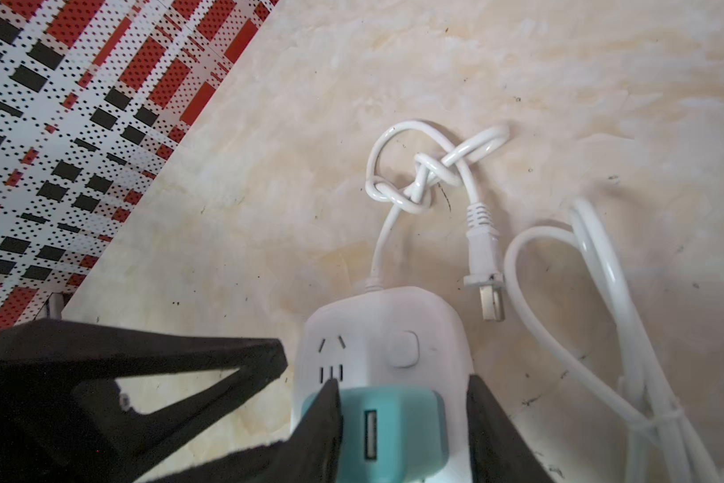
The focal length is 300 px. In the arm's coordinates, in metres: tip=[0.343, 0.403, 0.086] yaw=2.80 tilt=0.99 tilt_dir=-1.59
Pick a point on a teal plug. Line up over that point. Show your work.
Teal plug: at (395, 450)
Going straight down, the gripper lands at: (443, 396)
Error right in the picture ≈ -0.005 m
Error up in the picture ≈ -0.015 m
Picture right, in the arm's axes = (cos(yaw), sin(yaw)) = (cos(2.80), sin(2.80)) = (-0.942, 0.335)
Picture up, in the arm's axes = (-sin(yaw), cos(yaw)) = (-0.335, -0.942)
Move = error right × picture right + error up × picture up = -0.005 × (-0.942, 0.335) + (-0.015) × (-0.335, -0.942) = (0.010, 0.012) m
New position = tip + move = (0.343, 0.403) + (0.010, 0.012) = (0.353, 0.415) m
Length of the move = √(0.010² + 0.012²) = 0.016 m
Lined up to begin with (within 0.02 m)? 0.016 < 0.02, so yes
